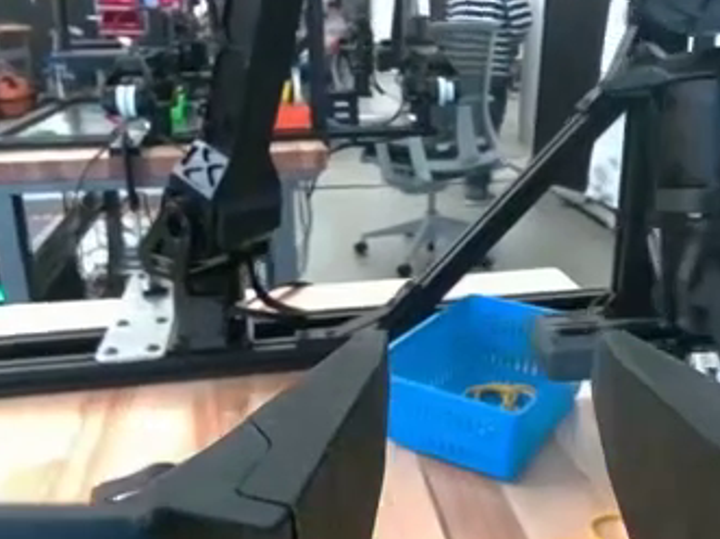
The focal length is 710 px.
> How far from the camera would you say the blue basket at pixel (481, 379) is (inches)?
Approx. 21.5 in.
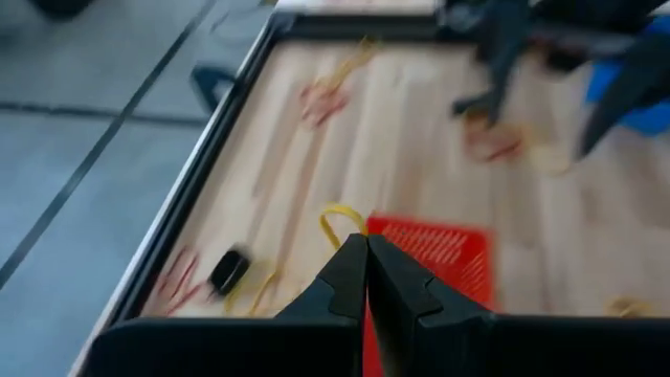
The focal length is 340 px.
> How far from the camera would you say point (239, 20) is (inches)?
Approx. 93.4 in.
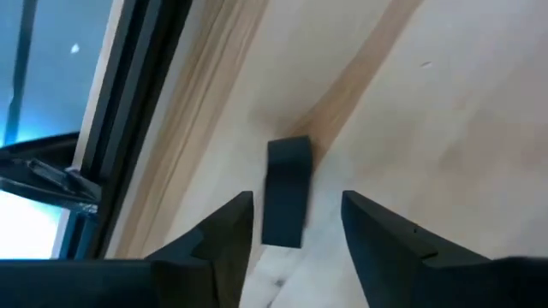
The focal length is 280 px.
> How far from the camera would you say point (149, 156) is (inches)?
Approx. 6.6 in.
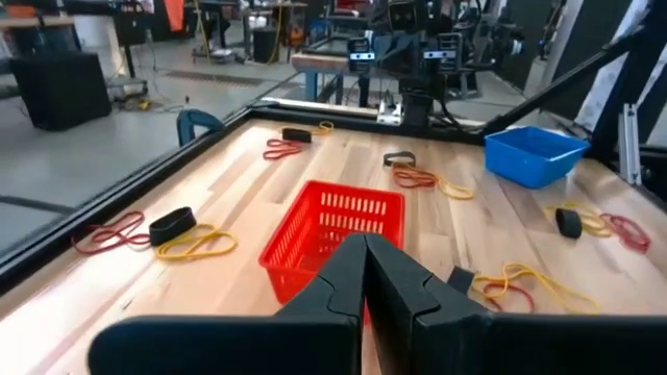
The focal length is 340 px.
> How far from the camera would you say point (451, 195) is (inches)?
Approx. 19.7 in.
